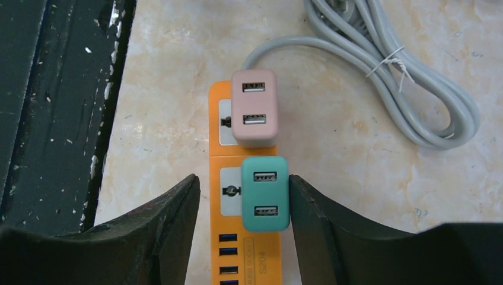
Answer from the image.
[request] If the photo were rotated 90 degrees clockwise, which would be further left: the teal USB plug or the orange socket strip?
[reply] the orange socket strip
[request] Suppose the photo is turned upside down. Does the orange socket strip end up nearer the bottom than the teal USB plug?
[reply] no
